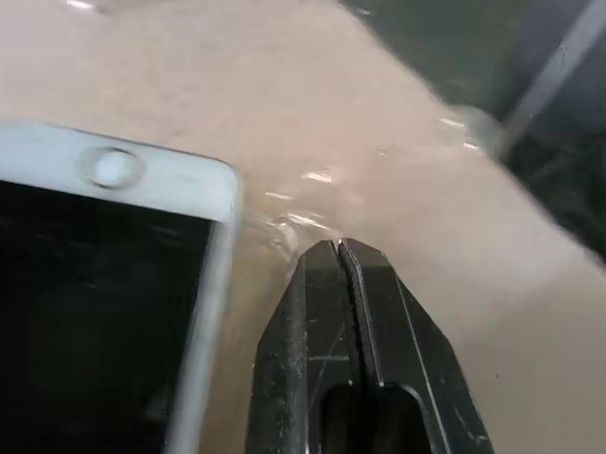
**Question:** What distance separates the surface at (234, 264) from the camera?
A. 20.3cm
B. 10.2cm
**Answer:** B.

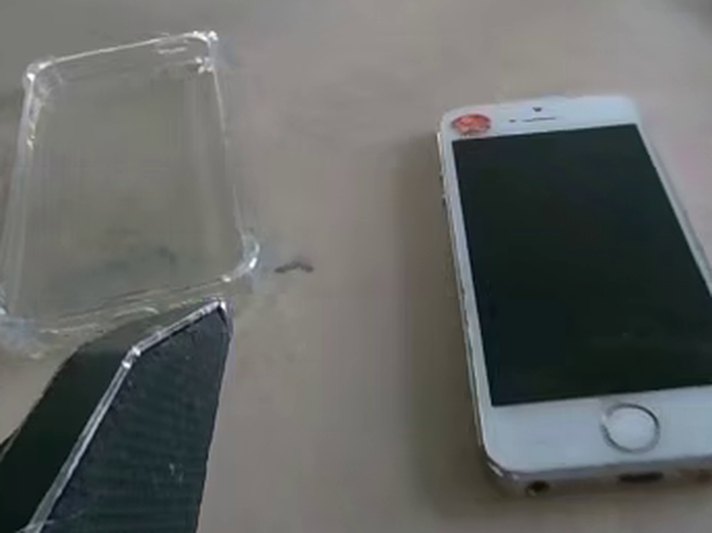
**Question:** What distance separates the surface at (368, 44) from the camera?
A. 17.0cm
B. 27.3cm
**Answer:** B.

